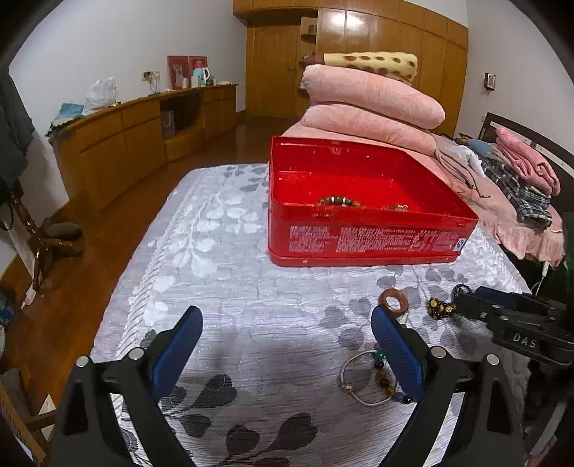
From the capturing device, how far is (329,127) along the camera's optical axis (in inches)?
33.02

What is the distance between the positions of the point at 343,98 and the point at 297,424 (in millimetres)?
999

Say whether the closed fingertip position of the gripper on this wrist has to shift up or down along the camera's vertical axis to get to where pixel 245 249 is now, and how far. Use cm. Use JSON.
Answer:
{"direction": "up", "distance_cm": 3.0}

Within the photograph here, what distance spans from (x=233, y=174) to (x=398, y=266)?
29.4cm

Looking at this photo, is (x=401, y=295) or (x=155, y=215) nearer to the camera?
(x=401, y=295)

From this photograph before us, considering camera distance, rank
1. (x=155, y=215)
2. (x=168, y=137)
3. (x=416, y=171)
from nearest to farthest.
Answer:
(x=416, y=171) < (x=155, y=215) < (x=168, y=137)

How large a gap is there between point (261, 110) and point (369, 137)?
3.261m

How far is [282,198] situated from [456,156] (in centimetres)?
103.7

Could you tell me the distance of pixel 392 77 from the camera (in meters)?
0.684

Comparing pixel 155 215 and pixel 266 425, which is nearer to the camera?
pixel 266 425

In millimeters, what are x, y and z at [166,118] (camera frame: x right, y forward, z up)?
(-987, 1387, 1037)

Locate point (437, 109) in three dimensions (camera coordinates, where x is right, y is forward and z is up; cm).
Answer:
(65.0, 65.4, 58.5)

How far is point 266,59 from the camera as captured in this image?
2721 millimetres

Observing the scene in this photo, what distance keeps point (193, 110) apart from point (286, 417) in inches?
92.85

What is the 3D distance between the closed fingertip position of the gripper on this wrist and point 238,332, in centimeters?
5.5

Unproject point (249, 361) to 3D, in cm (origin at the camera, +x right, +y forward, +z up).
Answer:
(-2.7, 13.9, -8.2)

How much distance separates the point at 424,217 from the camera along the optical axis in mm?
177

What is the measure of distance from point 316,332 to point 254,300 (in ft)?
0.190

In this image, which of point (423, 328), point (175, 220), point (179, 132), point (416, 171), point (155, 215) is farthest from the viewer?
point (179, 132)

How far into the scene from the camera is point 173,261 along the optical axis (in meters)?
0.204

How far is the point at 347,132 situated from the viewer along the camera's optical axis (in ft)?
2.734

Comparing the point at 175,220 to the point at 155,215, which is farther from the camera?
the point at 155,215

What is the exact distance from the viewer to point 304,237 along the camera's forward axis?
187mm

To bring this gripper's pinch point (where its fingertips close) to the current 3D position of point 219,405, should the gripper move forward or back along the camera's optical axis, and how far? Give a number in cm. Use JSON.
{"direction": "back", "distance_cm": 1.9}

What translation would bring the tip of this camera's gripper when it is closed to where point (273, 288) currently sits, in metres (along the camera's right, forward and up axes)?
(-0.012, 0.061, -0.003)

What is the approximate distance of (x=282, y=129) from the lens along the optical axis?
262.0cm

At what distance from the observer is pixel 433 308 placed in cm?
16.8
